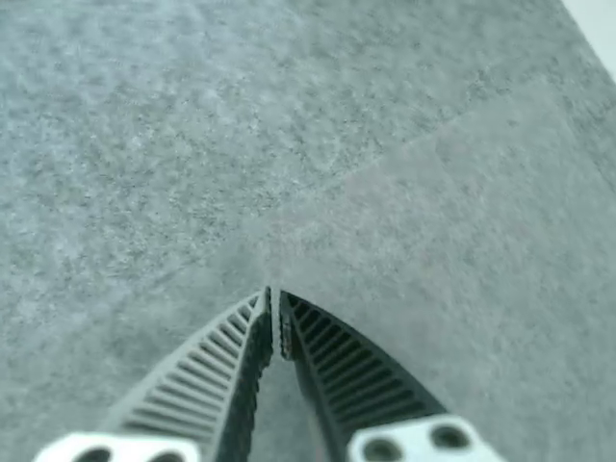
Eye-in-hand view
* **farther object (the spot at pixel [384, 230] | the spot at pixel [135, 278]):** spot at pixel [384, 230]
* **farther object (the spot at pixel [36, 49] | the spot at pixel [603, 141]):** spot at pixel [603, 141]
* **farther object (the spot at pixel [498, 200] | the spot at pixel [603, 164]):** spot at pixel [603, 164]
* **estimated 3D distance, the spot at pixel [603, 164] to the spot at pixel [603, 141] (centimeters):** 2
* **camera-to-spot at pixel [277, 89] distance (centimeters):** 23
